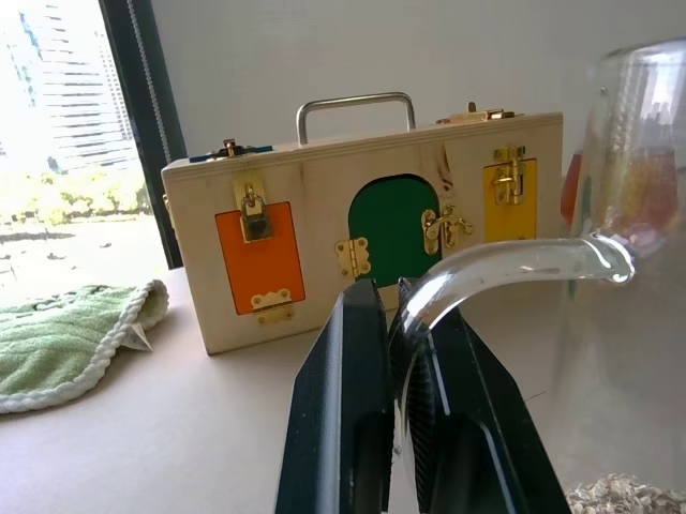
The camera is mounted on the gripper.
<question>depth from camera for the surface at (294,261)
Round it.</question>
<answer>about 28cm</answer>
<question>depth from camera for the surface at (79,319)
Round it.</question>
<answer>about 29cm</answer>
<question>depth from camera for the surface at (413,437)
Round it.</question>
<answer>about 7cm</answer>
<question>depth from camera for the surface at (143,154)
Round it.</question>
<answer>about 64cm</answer>
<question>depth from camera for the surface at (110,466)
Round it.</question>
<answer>about 20cm</answer>
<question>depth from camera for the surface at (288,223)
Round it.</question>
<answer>about 27cm</answer>
